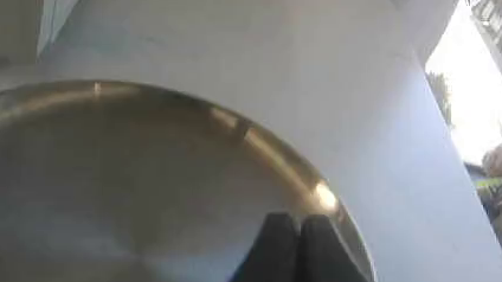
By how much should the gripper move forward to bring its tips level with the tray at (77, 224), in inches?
6.8
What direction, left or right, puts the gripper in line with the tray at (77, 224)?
left
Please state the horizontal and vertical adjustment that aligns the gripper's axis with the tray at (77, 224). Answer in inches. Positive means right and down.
(-4.6, 3.8)
